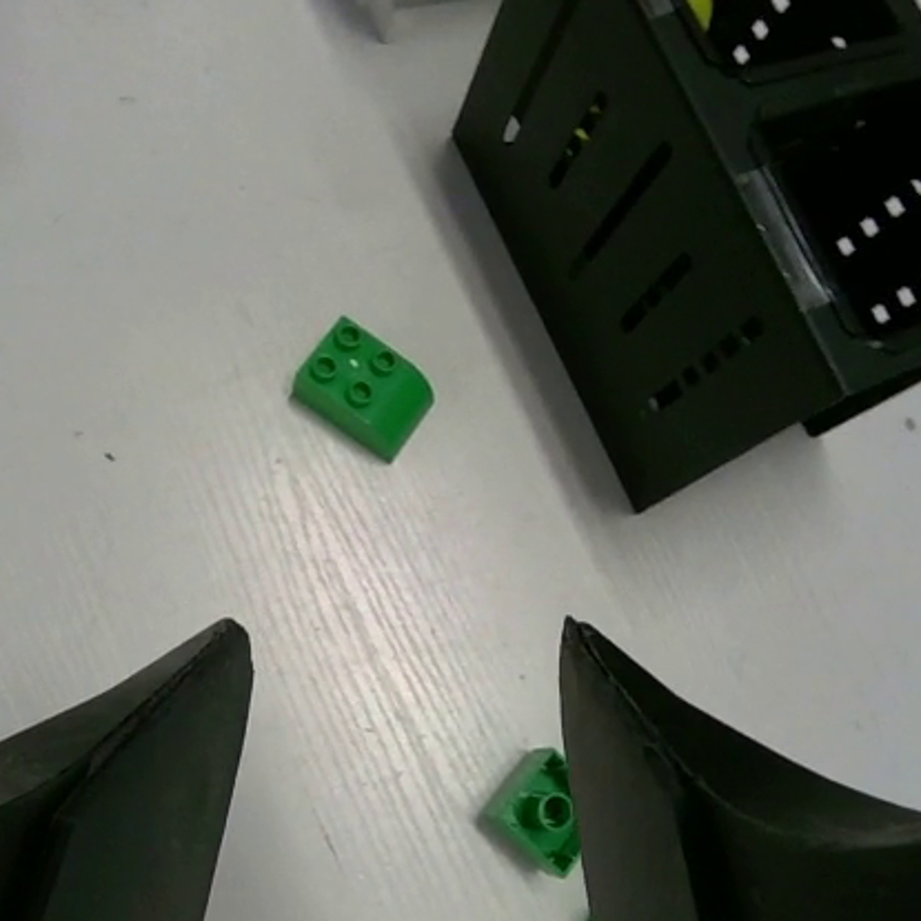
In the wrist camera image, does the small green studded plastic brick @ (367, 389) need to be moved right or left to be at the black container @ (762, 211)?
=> Right.
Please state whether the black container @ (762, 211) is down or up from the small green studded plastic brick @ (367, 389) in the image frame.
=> Up.
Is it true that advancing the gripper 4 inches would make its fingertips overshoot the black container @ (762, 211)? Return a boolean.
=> False
